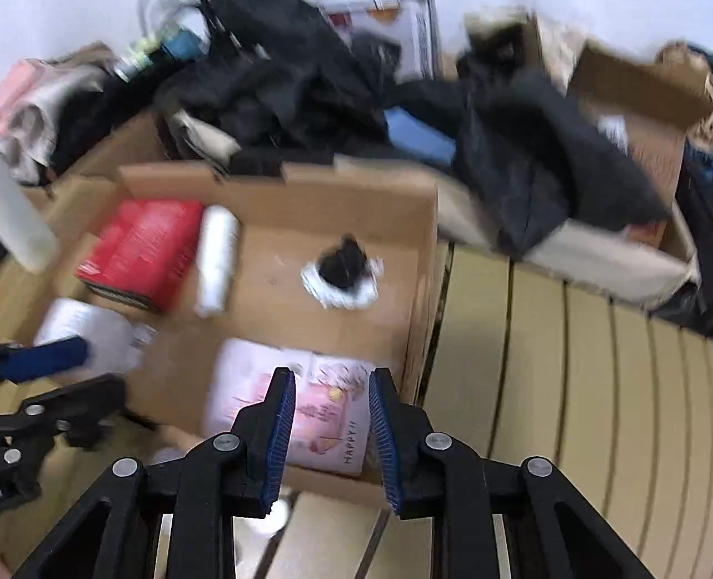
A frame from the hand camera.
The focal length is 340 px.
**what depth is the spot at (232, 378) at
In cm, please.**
about 21.2 cm

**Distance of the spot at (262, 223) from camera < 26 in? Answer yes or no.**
yes

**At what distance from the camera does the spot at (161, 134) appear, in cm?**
about 43.1 cm

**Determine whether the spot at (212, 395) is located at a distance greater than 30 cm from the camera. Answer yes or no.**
no

